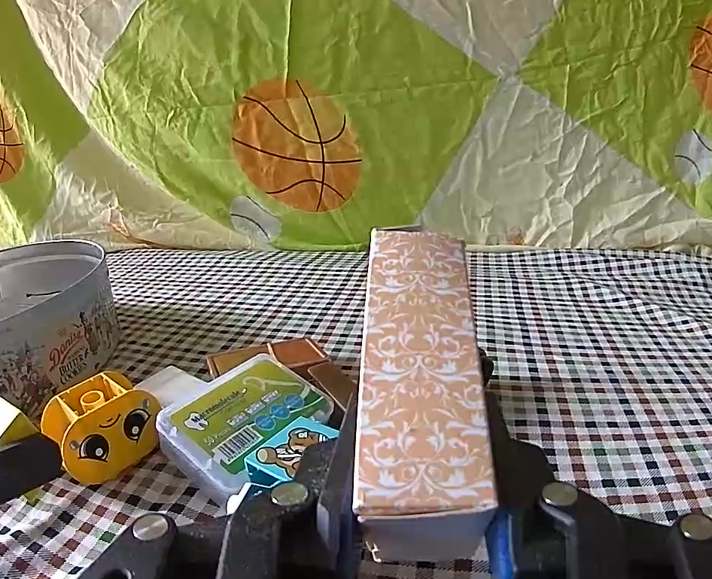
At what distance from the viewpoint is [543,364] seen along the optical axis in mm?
293

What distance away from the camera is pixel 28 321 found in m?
0.236

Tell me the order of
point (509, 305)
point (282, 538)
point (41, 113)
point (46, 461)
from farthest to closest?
1. point (41, 113)
2. point (509, 305)
3. point (46, 461)
4. point (282, 538)

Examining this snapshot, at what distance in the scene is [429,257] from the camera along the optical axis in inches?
4.62

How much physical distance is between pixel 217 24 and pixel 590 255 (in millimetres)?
514

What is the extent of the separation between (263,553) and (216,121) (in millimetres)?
530

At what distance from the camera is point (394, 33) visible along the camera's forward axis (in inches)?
17.84

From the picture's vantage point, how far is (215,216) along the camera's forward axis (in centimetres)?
57.9

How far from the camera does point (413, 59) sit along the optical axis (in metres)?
0.462

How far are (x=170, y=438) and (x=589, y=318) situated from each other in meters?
0.334

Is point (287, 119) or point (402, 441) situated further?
point (287, 119)

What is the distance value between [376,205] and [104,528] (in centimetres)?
44.5

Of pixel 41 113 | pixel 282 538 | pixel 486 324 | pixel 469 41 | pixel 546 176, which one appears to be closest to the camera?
pixel 282 538

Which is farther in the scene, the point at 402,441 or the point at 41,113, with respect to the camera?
the point at 41,113

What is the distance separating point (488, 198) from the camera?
1.696 feet

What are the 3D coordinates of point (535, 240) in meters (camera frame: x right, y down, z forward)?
(0.215, -0.059, 0.527)

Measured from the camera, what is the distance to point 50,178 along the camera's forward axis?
22.47 inches

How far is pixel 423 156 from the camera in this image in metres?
0.505

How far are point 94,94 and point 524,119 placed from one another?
1.821ft

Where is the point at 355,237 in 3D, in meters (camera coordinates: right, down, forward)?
(-0.001, -0.063, 0.561)

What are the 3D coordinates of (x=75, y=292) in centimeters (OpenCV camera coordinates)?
(-19.4, 0.2, 27.7)

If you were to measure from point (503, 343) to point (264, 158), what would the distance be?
1.154 feet

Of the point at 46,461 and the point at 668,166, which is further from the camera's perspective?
the point at 668,166
